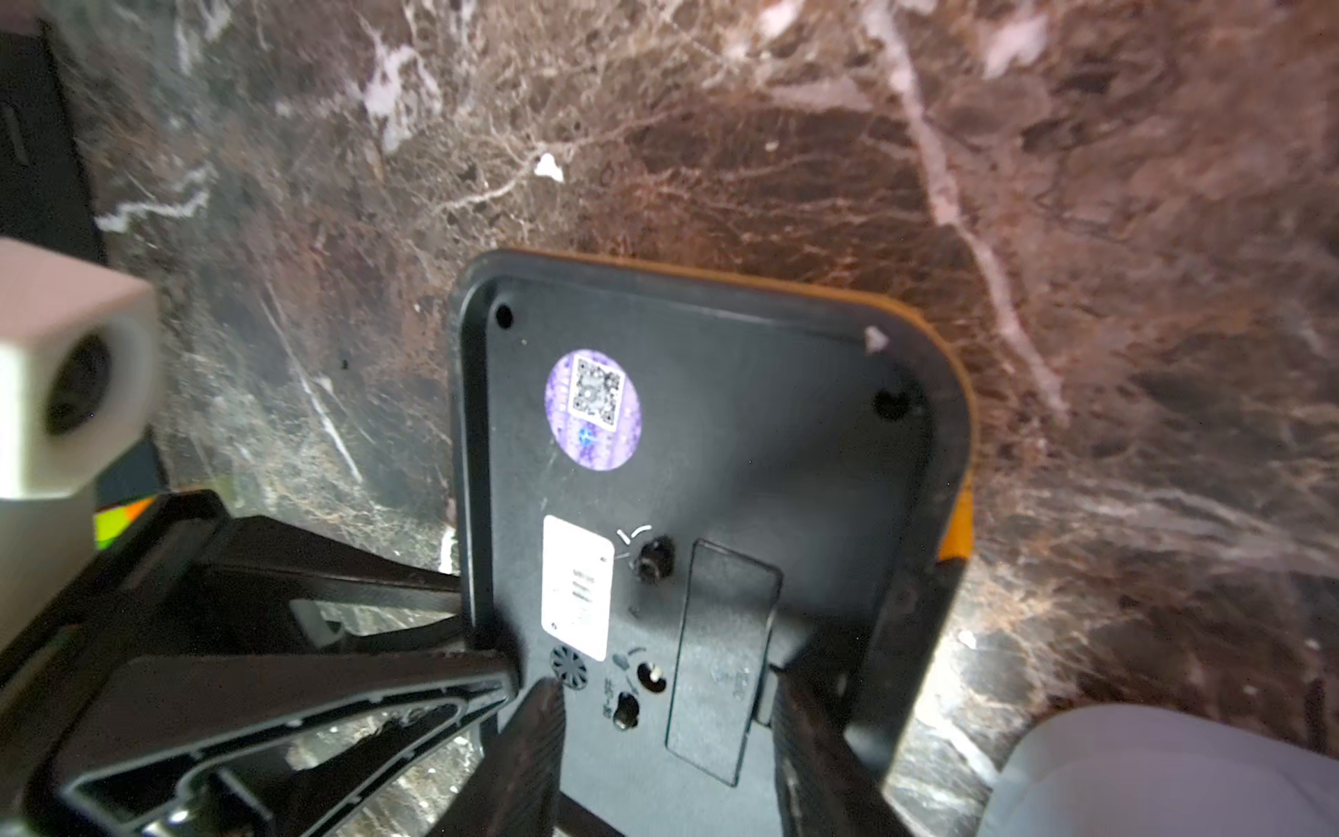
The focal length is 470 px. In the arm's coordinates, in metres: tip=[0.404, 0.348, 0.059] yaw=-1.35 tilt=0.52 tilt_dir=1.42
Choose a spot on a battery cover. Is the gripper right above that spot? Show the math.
Battery cover: at (717, 653)
Going straight down, the gripper lands at: (685, 669)
Offset right in the picture ≈ 0.007 m
Offset up in the picture ≈ 0.007 m
Picture right, in the arm's axes = (cos(yaw), sin(yaw)) = (cos(-1.35), sin(-1.35)) = (0.219, -0.976)
Picture up, in the arm's axes = (-sin(yaw), cos(yaw)) = (0.976, 0.219)
Move = offset right × picture right + offset up × picture up = 0.007 × (0.219, -0.976) + 0.007 × (0.976, 0.219) = (0.008, -0.005) m
New position = tip + move = (0.404, 0.348) + (0.008, -0.005) = (0.412, 0.343) m
Distance to move = √(0.008² + (-0.005)²) = 0.009 m
Lined up (within 0.02 m)? 0.009 < 0.02, so yes
